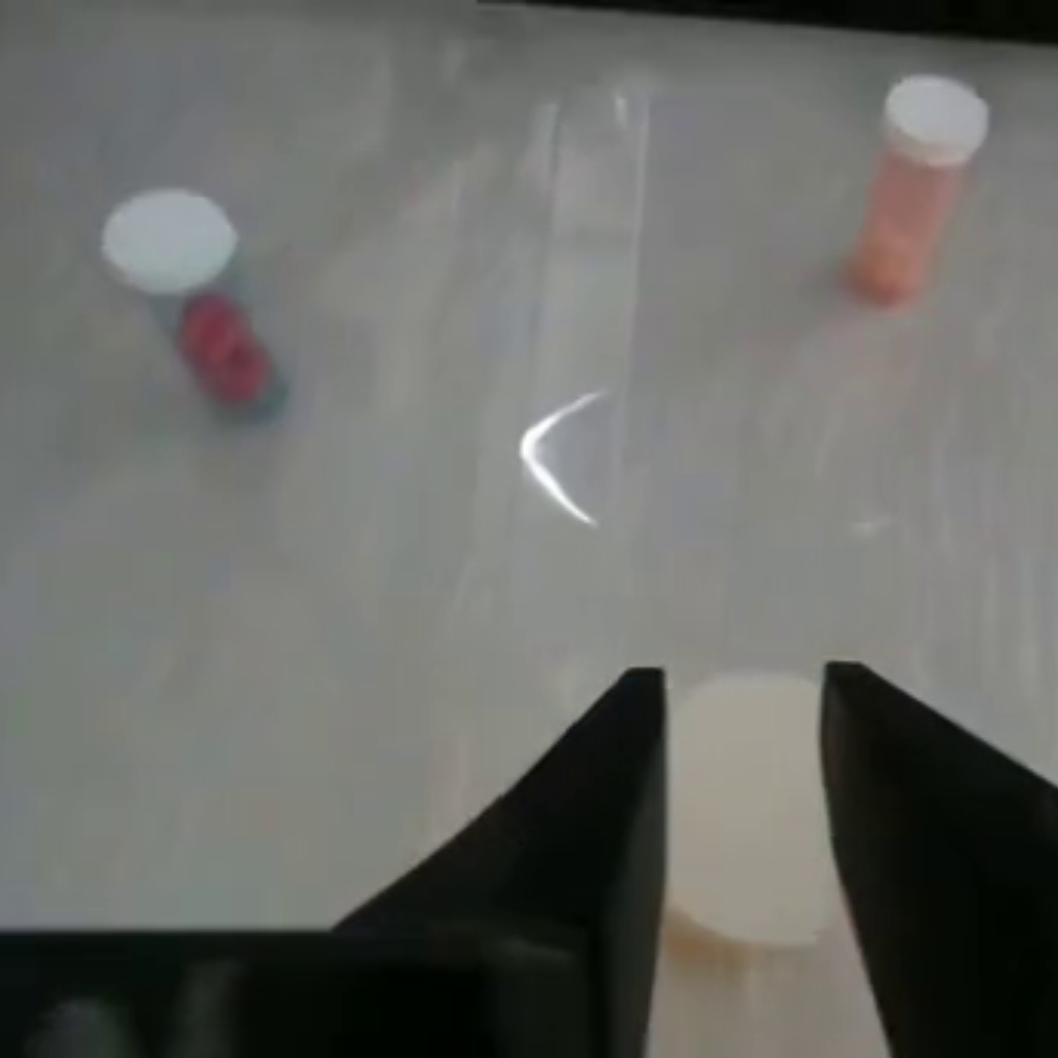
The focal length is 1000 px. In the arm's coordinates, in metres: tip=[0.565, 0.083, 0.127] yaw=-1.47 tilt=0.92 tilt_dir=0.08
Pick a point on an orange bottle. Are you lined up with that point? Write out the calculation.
Orange bottle: pixel (936, 112)
Where the gripper would land if lowered straight down: (725, 872)
Gap right in the picture ~ 0.059 m
Gap up in the picture ~ 0.189 m
Picture right, in the arm's axes = (cos(yaw), sin(yaw)) = (cos(-1.47), sin(-1.47)) = (0.101, -0.995)
Picture up, in the arm's axes = (-sin(yaw), cos(yaw)) = (0.995, 0.101)
Move = gap right * picture right + gap up * picture up = 0.059 * (0.101, -0.995) + 0.189 * (0.995, 0.101) = (0.194, -0.040) m
Goal = tip + move = (0.565, 0.083) + (0.194, -0.040) = (0.759, 0.043) m
Length of the move = sqrt(0.194**2 + (-0.040)**2) = 0.198 m
Lined up (within 0.02 m)? 0.198 >= 0.02, so no
